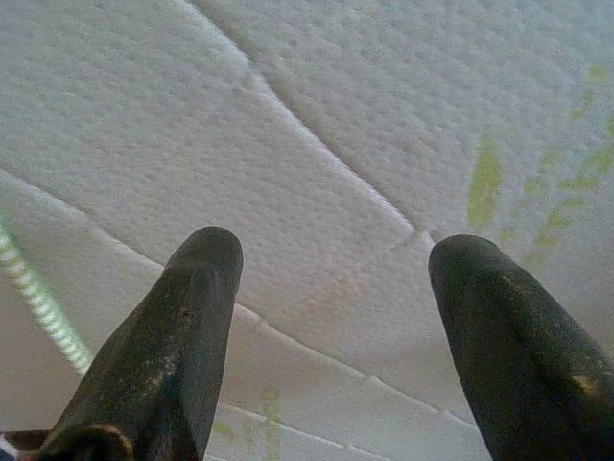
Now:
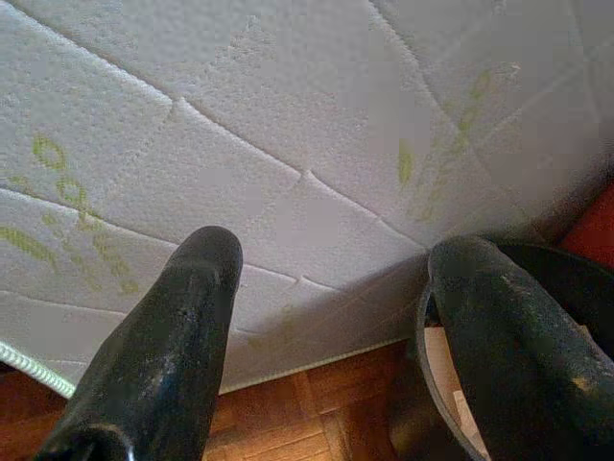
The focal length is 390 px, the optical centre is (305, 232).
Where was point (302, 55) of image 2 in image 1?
hidden
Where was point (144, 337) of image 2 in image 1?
on the gripper
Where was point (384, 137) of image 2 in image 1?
hidden
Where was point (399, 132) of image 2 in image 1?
hidden
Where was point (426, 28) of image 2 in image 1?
hidden
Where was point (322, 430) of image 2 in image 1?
out of view
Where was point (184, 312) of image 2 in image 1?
on the gripper
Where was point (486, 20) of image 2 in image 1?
out of view
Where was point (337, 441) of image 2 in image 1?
out of view
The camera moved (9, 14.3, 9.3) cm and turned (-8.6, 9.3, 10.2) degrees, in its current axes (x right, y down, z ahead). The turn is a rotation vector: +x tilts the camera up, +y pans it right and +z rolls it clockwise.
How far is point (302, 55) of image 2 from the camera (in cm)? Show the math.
Match in image 1: hidden, so can't triangulate
Depth by eye ≈ 22.2 cm
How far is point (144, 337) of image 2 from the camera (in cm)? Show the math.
Match in image 1: it moves with the camera, so can't triangulate
Depth by eye ≈ 6.1 cm
